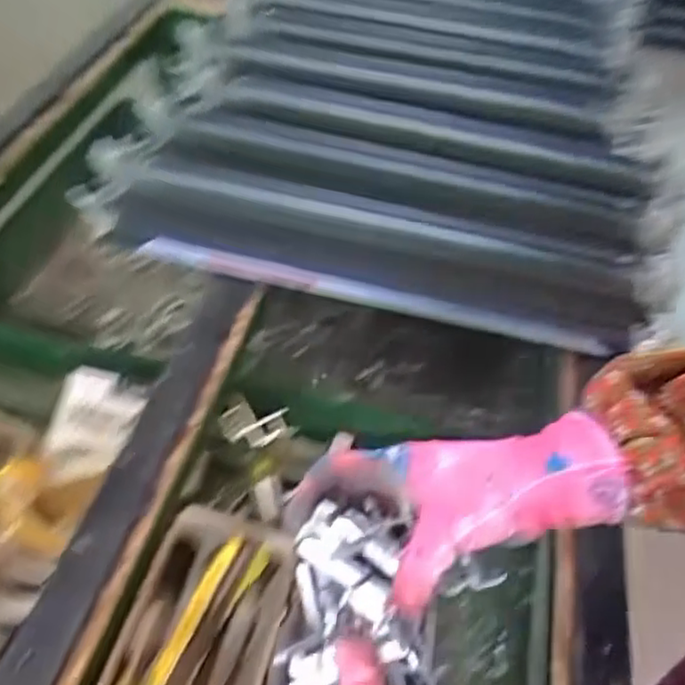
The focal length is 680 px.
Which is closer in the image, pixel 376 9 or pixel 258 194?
pixel 258 194

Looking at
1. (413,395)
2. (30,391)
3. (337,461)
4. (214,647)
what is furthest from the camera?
(413,395)

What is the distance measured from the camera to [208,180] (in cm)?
63.2

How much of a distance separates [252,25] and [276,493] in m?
0.546

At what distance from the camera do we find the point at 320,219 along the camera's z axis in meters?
0.624

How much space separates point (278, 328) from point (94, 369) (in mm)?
247

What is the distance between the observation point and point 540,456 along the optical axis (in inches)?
13.86

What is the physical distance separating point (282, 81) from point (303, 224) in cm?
24.0

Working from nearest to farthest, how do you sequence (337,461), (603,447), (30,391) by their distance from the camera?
(603,447) < (337,461) < (30,391)

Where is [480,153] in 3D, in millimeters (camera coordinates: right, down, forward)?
(142, -195, 699)

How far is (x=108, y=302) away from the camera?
89.6cm

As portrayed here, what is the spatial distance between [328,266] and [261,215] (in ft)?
0.262

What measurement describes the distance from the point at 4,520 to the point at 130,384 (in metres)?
0.162

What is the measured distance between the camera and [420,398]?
0.819 meters

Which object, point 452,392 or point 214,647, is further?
point 452,392

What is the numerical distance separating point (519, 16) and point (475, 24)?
0.081 meters

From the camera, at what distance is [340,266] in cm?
61.5

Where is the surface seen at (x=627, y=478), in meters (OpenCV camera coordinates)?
(0.145, 0.069, 0.345)

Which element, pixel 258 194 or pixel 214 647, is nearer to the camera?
pixel 214 647

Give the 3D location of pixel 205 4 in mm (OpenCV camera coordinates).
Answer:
(-208, -515, 1033)

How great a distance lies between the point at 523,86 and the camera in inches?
30.68

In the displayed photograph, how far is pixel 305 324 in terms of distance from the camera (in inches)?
33.61

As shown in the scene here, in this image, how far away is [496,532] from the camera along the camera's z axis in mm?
340
